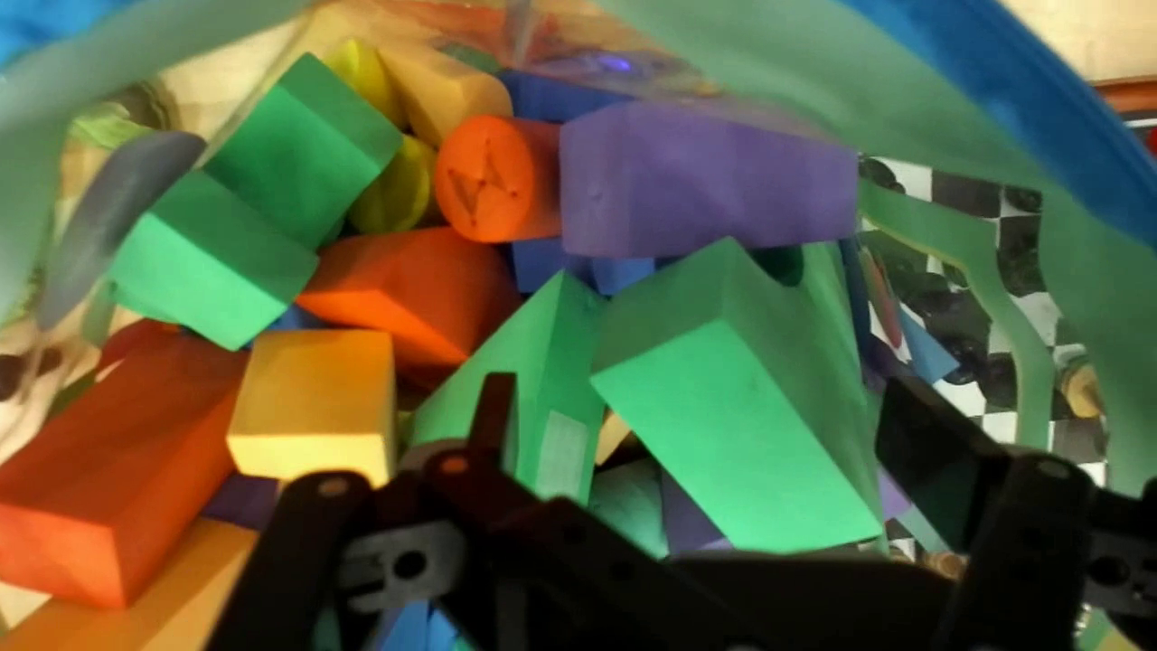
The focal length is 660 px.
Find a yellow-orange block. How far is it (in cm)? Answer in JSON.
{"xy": [312, 399], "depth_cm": 19.4}
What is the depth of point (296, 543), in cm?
9.2
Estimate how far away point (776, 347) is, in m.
0.154
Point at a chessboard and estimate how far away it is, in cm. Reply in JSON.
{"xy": [964, 194], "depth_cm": 37.0}
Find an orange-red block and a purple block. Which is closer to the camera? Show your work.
Orange-red block: pixel (117, 451), depth: about 20.1 cm
Purple block: pixel (706, 182), depth: about 17.0 cm
Depths: 17.0 < 20.1
Closer to the camera: purple block
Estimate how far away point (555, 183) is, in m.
0.201
